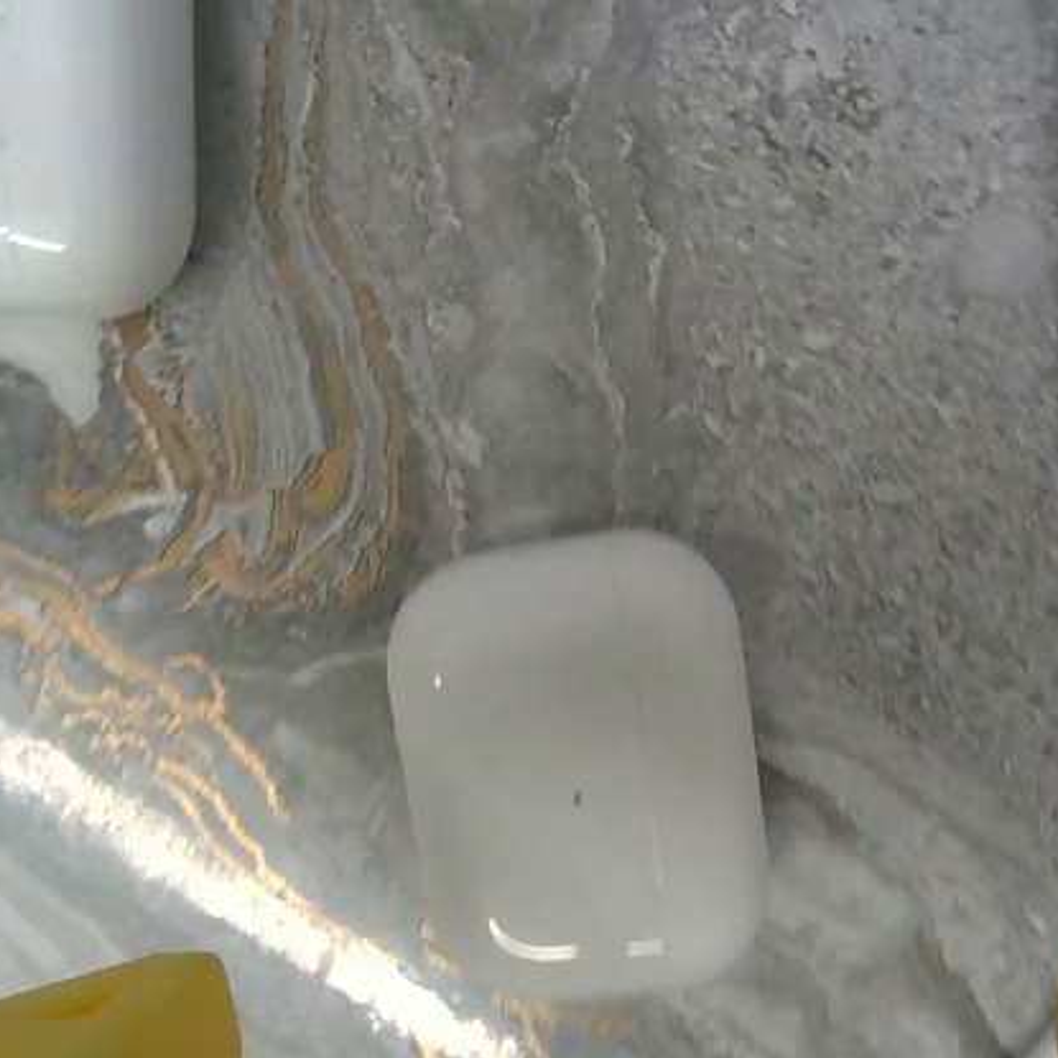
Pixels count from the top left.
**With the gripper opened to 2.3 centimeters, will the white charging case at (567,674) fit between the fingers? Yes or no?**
No

